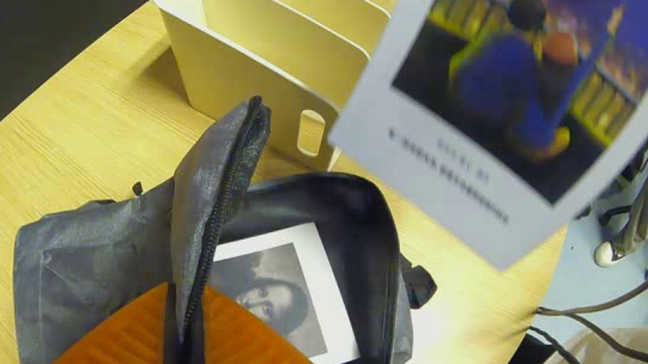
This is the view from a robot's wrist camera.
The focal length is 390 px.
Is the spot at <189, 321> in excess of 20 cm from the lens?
No
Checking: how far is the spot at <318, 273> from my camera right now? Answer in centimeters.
I'd say 39.6 cm.
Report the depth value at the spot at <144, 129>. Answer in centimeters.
Estimated at 46.6 cm.
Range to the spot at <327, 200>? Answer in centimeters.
That's 41.6 cm.
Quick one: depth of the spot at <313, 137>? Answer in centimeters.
Its depth is about 44.5 cm.
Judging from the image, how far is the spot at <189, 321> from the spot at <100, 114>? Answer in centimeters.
It's about 47.2 cm.
